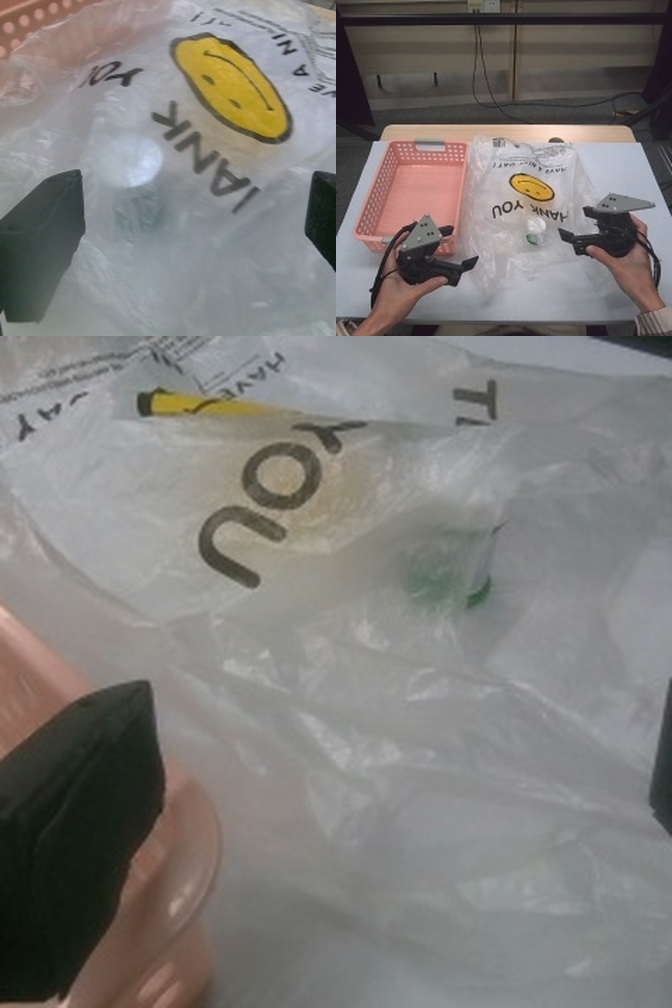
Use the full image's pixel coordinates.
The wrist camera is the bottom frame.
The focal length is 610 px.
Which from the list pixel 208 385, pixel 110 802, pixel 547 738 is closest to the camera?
pixel 110 802

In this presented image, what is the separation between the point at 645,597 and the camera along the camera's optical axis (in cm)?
27.4

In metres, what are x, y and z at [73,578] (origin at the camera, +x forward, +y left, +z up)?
(0.247, 0.106, 0.038)

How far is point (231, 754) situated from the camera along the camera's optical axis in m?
0.210

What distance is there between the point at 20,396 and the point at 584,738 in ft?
0.976

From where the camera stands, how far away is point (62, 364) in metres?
0.313

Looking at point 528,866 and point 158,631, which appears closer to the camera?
point 528,866

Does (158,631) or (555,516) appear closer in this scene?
(158,631)

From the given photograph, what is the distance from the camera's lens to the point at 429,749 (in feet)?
0.710

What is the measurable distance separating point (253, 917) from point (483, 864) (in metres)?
0.072

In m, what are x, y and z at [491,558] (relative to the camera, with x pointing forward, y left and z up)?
(0.284, -0.073, 0.053)

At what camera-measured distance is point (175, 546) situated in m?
0.258

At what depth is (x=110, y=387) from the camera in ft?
1.010

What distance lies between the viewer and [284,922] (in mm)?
175

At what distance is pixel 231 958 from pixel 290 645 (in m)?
0.118

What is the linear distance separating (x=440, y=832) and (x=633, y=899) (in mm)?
61

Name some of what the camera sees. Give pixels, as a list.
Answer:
- green band (449, 569)

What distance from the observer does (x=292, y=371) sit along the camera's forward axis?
0.384 m
